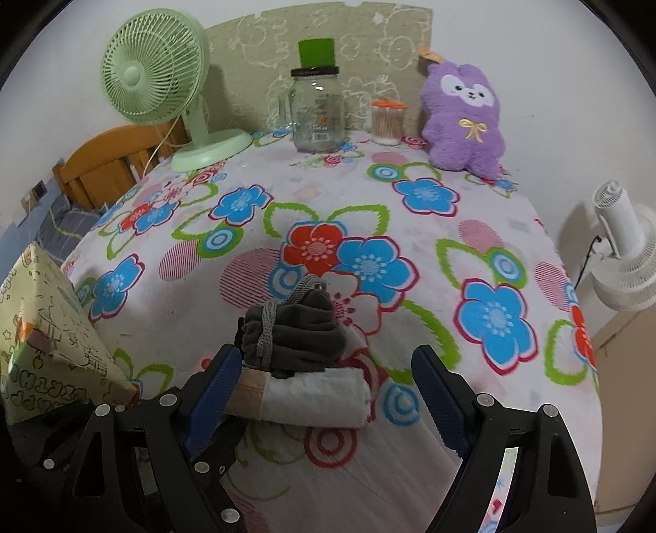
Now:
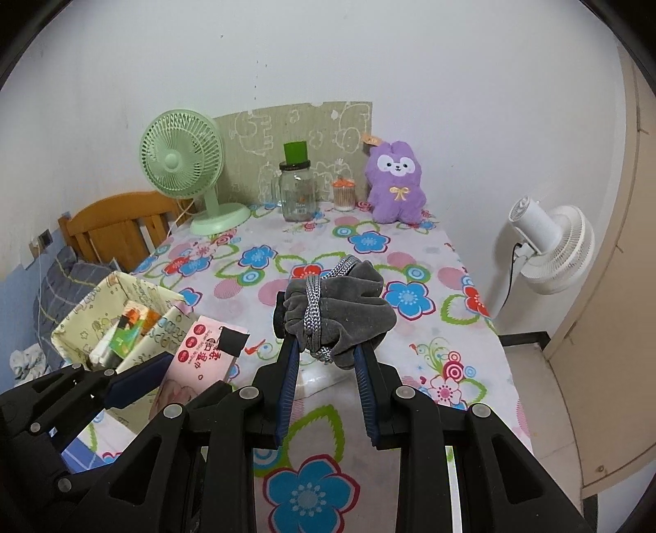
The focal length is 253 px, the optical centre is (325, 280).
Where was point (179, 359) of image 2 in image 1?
moved
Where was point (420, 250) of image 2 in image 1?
[504, 223]
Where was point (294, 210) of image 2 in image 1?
[311, 136]
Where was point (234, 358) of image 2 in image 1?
moved
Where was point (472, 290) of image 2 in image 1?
[578, 313]
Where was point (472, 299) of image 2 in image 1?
[580, 331]
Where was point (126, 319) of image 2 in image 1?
[18, 331]
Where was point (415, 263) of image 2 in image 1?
[502, 246]
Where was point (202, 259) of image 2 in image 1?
[167, 206]
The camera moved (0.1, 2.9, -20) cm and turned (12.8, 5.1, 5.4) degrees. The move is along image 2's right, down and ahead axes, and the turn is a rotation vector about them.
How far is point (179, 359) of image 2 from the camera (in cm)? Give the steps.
Same point in image 1: it moved, so can't triangulate
Depth: about 13.4 cm
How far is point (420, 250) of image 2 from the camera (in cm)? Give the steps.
Same point in image 1: (504, 223)
Lens distortion: too large to triangulate
Depth: about 46.9 cm
